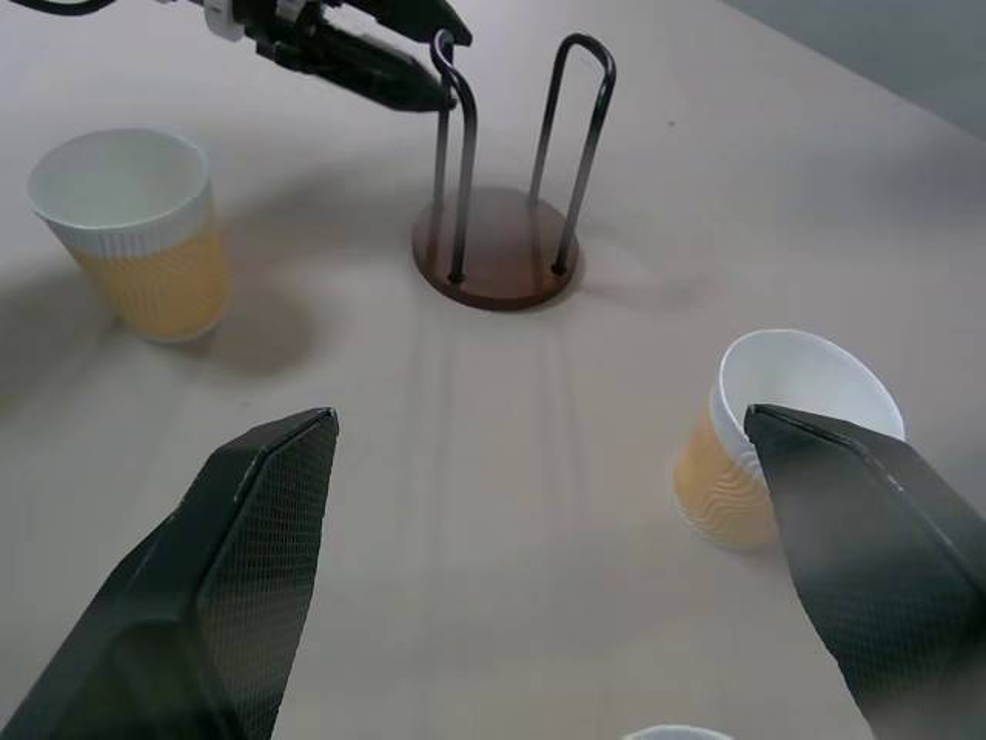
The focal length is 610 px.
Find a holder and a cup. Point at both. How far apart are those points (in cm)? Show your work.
Holder: at (512, 273), depth ≈ 36.0 cm
Cup: at (159, 227), depth ≈ 25.6 cm
Gap across the image ≈ 15.5 cm
Depth gap = 36.0 - 25.6 = 10.4 cm
Total distance = √(gap across the image² + depth gap²) = √(15.5² + 10.4²) = 18.7 cm
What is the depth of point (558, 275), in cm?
36.4
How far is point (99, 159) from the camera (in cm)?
27.7
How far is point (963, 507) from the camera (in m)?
0.067
